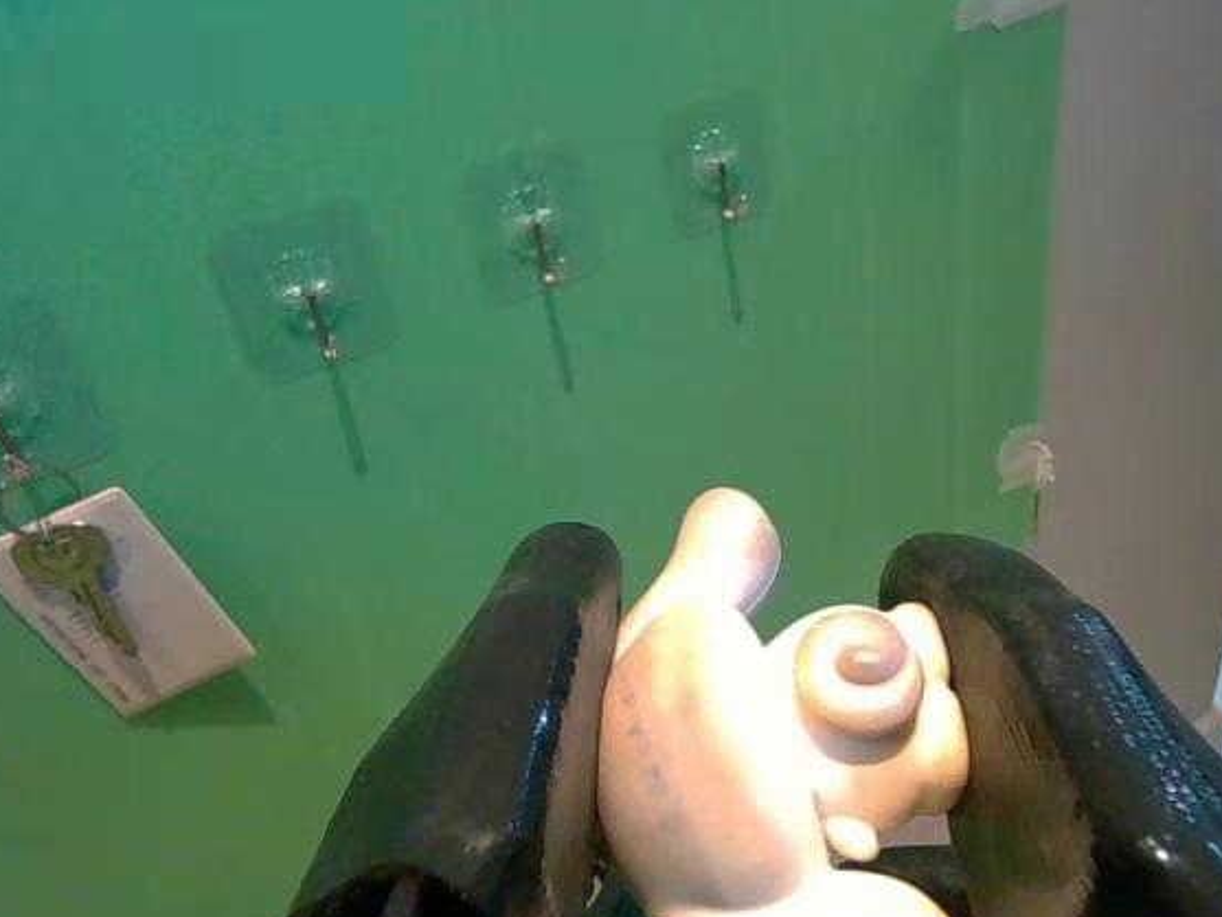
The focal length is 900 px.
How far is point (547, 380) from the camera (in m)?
0.37
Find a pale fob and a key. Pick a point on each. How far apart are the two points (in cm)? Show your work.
Pale fob: at (757, 764), depth ≈ 7.2 cm
Key: at (64, 556), depth ≈ 28.2 cm
Gap in the image plane ≈ 20.4 cm
Depth gap = 28.2 - 7.2 = 21.0 cm
Total distance = √(gap in the image plane² + depth gap²) = √(20.4² + 21.0²) = 29.3 cm
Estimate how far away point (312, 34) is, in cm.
28.4
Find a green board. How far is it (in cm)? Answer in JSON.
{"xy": [172, 106], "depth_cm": 26.9}
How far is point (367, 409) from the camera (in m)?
0.33
